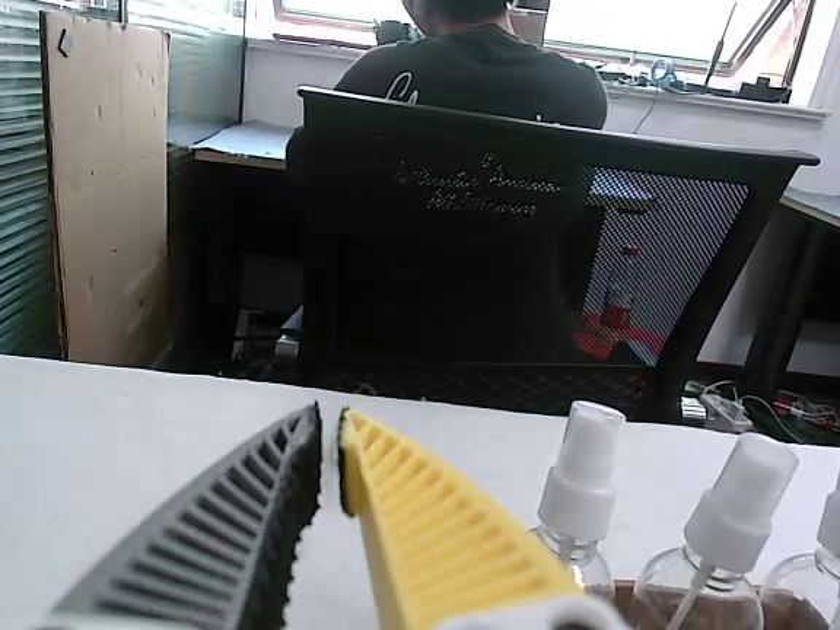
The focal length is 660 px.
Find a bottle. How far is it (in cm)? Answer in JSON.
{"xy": [579, 495], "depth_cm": 21.8}
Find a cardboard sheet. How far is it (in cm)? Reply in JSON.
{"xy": [105, 69], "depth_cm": 109.5}
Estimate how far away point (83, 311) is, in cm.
110.2
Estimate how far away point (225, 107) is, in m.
1.901
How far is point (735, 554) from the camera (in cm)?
21.1
